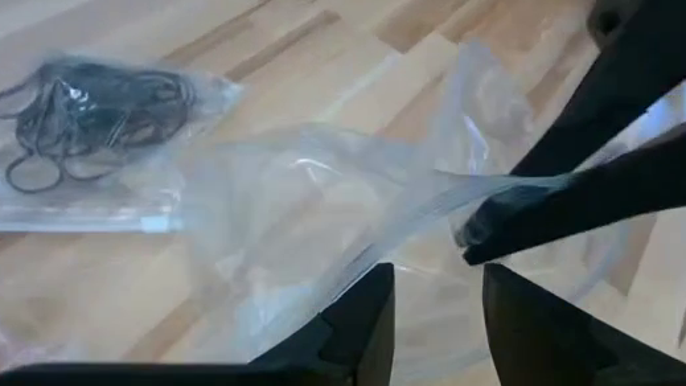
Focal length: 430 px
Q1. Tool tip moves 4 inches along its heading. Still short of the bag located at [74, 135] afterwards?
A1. yes

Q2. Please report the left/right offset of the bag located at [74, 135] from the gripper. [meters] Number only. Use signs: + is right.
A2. -0.214

